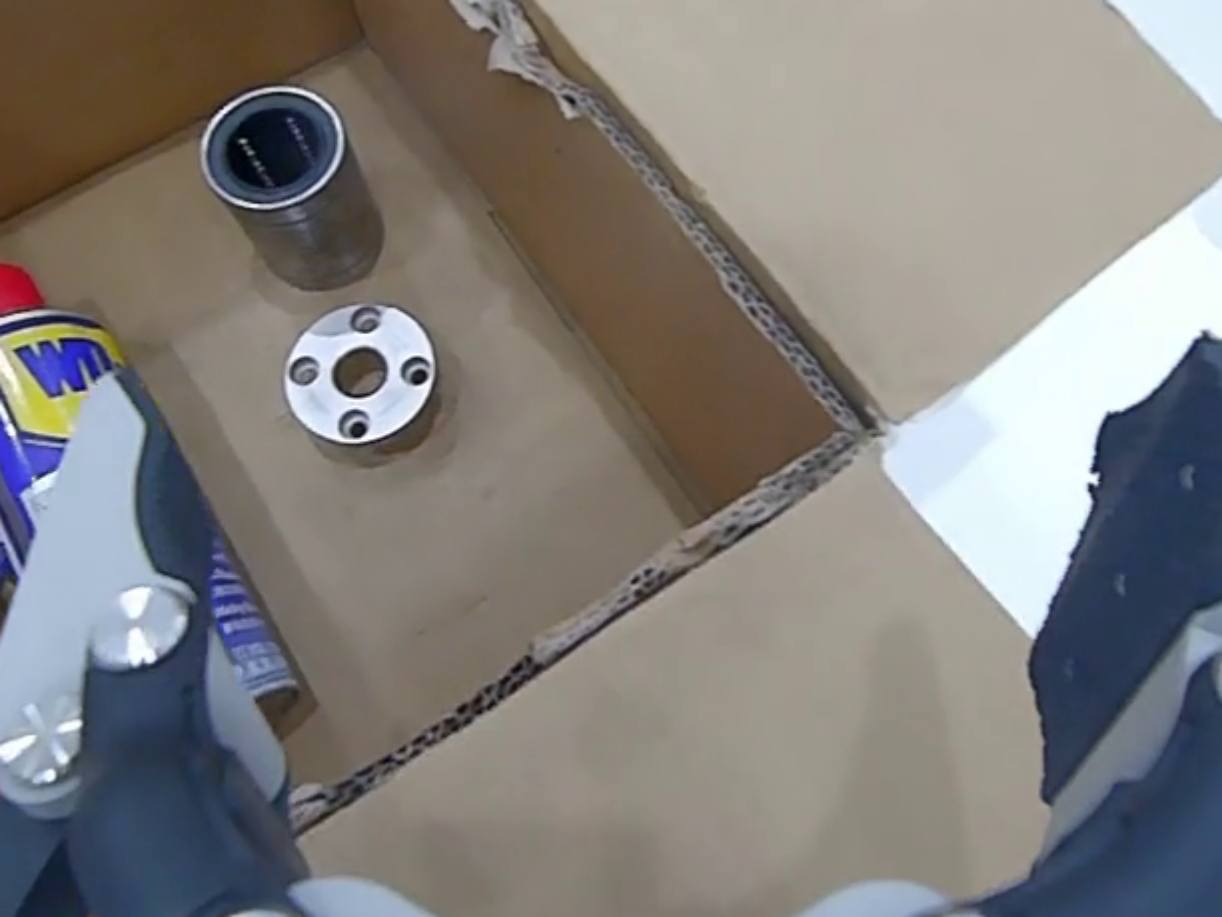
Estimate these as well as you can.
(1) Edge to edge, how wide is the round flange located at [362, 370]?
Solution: ~2.3 in
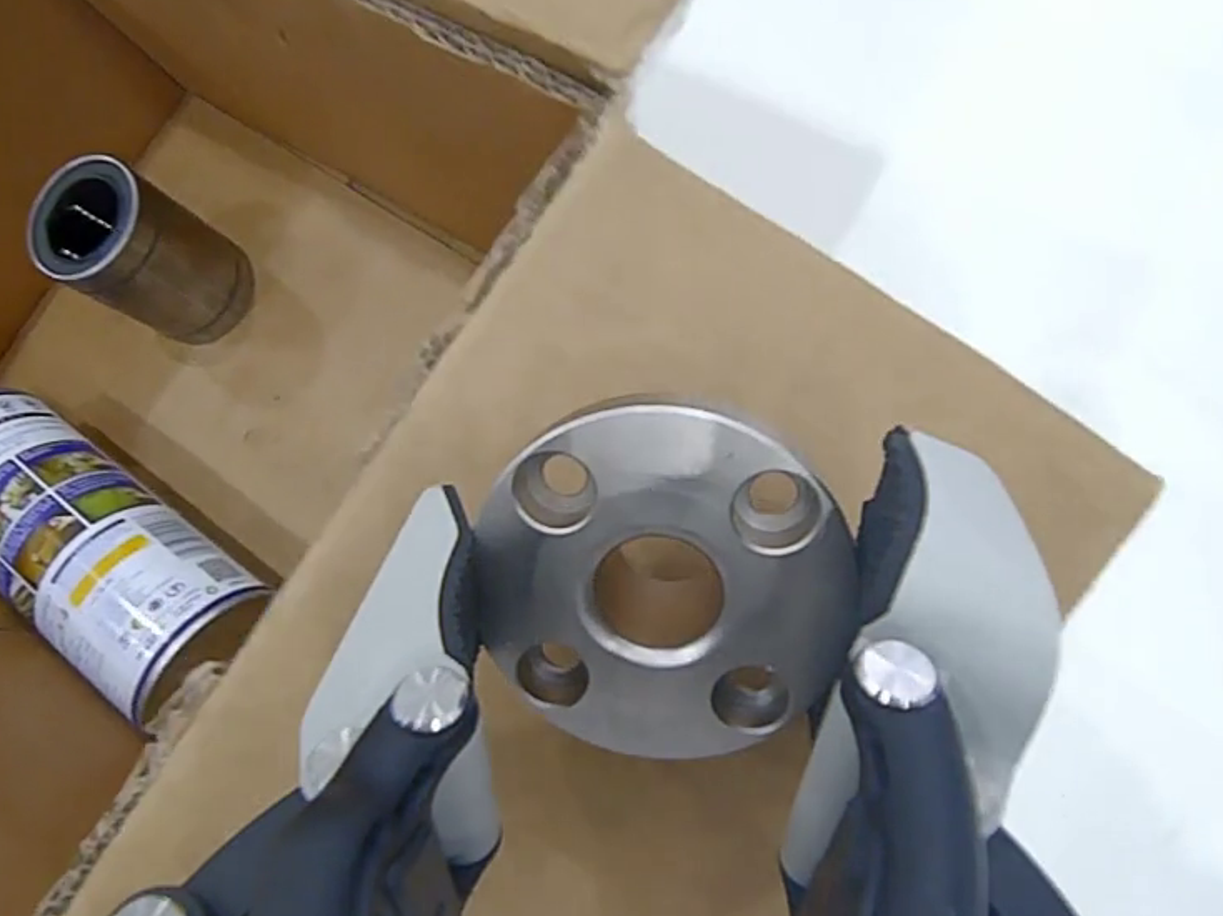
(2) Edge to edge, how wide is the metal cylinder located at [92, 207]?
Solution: ~1.8 in
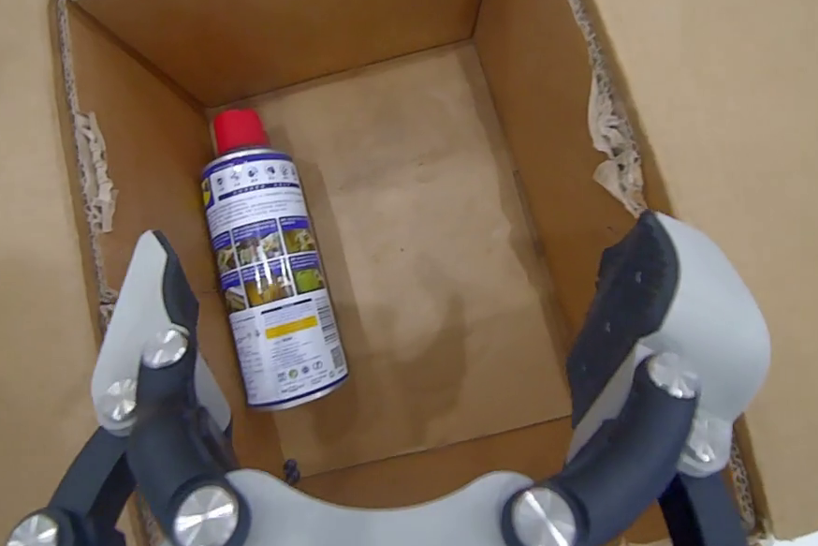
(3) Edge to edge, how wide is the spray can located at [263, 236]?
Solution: ~2.4 in
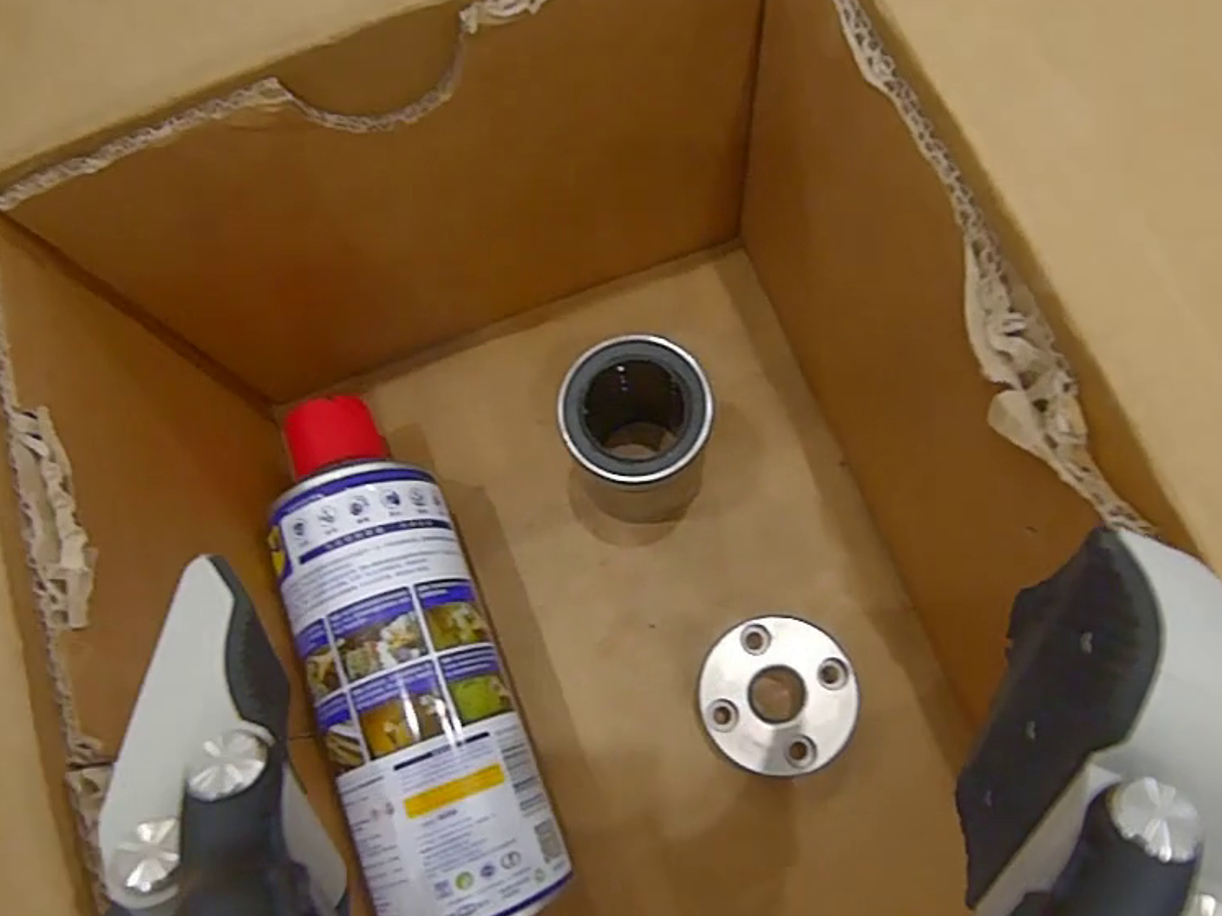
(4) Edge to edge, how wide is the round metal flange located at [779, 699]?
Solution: ~2.3 in
